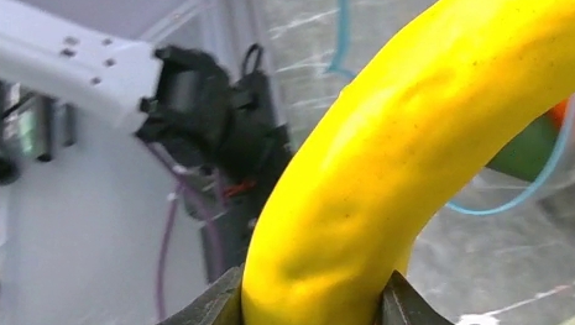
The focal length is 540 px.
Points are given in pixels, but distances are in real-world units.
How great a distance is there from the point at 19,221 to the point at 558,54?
0.846 m

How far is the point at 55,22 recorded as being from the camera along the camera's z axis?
0.432 metres

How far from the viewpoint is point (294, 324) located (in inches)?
4.62

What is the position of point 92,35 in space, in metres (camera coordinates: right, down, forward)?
(-0.150, -0.097, 0.441)

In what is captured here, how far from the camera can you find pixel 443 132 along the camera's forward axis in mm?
103

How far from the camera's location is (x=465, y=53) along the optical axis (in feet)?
0.331

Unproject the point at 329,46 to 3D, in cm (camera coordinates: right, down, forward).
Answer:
(4.6, -12.2, 57.9)

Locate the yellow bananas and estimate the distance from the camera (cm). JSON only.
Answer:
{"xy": [459, 118], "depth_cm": 10.2}

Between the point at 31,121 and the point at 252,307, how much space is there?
2.767 feet

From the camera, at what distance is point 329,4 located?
1.981 ft

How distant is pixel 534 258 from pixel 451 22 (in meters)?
0.319

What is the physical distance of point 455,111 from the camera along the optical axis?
0.102 meters

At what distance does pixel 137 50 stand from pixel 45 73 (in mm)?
71

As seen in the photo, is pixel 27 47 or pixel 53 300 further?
pixel 53 300

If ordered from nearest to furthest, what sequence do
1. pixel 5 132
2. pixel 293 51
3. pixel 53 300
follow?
pixel 293 51 < pixel 53 300 < pixel 5 132

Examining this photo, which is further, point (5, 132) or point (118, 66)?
point (5, 132)

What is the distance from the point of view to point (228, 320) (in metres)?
0.109

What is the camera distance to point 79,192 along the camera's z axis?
0.748 metres
